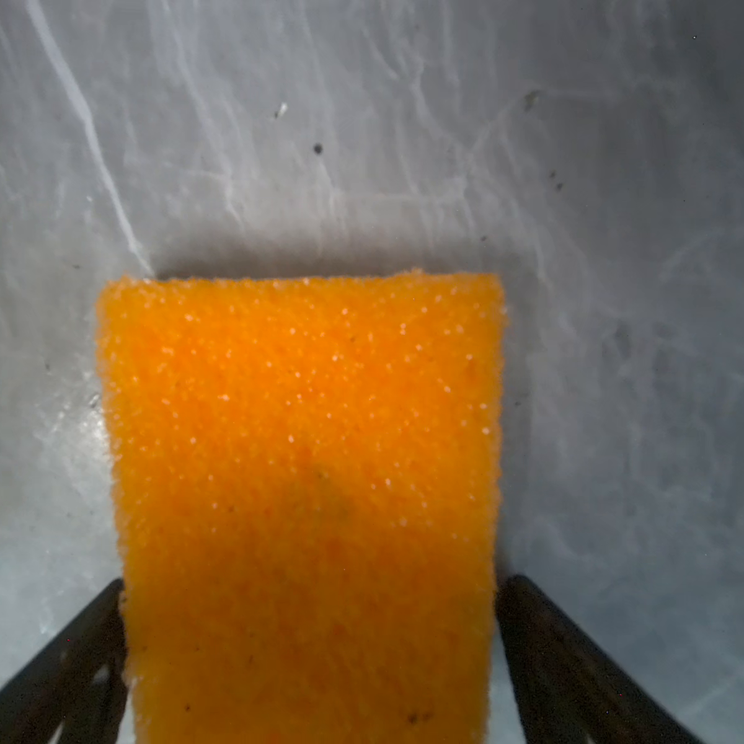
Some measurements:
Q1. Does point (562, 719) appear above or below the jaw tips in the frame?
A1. below

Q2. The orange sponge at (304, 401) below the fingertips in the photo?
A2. no

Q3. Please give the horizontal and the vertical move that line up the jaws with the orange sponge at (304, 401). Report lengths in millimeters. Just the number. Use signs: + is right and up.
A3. [-5, +51]

